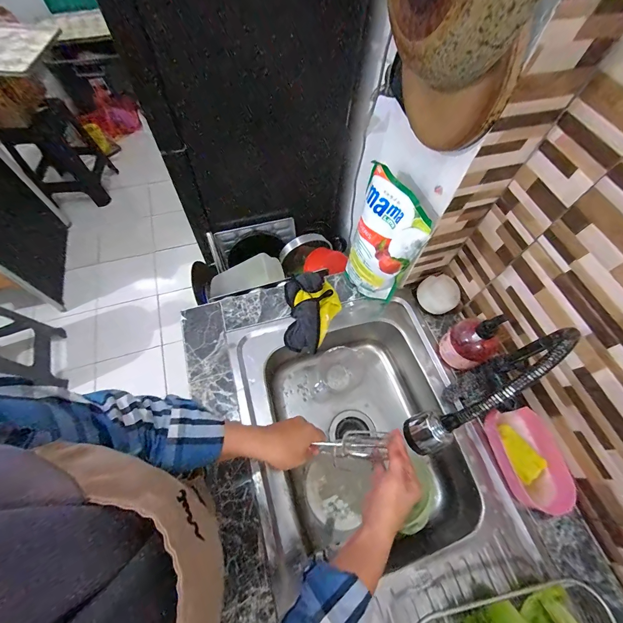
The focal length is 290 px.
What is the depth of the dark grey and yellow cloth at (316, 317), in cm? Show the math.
Endpoints: (312, 271), (312, 354)
Actual size ≈ 18.5 cm
Apparent size = 354 - 271 = 83 px
Distance = focal length · actual size / apparent size = 290 · 18.5 / 83 = 64.6 cm
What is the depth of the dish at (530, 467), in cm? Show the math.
Endpoints: (508, 411), (555, 516)
Actual size ≈ 20.0 cm
Apparent size = √((555 - 508)² + (516 - 411)²) = 115 px
Distance = focal length · actual size / apparent size = 290 · 20.0 / 115 = 50.4 cm
